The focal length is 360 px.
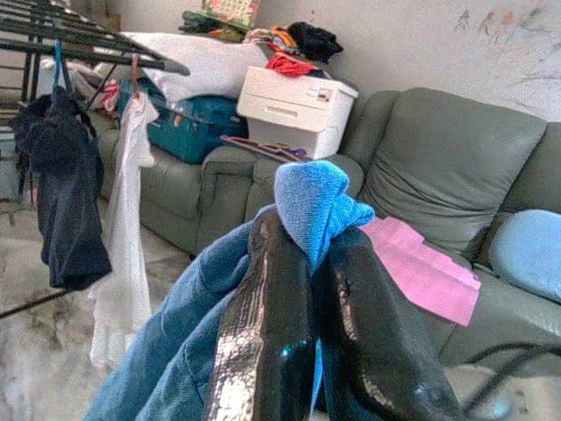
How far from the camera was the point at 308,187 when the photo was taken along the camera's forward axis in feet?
0.249

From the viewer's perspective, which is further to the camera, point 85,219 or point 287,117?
point 287,117

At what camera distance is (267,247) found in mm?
74

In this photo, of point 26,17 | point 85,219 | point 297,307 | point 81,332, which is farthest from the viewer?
point 81,332

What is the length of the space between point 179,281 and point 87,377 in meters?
1.036

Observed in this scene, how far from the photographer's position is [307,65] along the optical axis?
1.229 metres

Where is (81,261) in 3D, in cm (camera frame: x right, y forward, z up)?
(-34.9, 61.1, -8.9)

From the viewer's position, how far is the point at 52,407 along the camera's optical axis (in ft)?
2.821

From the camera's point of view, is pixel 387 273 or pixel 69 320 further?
pixel 69 320

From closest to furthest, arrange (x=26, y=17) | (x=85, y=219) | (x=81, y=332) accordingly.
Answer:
(x=85, y=219), (x=26, y=17), (x=81, y=332)

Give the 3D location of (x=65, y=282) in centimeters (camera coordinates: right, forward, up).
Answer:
(-40.2, 64.8, -13.3)

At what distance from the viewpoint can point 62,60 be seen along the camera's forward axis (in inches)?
27.43

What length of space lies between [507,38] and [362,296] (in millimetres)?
1592

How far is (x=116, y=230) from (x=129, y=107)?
0.914 ft

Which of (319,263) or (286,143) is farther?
(286,143)

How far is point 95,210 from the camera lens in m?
0.663

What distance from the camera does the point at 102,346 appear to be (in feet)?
2.747

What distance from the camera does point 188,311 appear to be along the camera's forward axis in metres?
0.121

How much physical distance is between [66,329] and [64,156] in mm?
669

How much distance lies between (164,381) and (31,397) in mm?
1042

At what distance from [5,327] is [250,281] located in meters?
1.272

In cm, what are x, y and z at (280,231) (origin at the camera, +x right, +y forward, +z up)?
(-0.1, 7.8, -0.5)

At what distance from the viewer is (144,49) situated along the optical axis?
0.807 metres
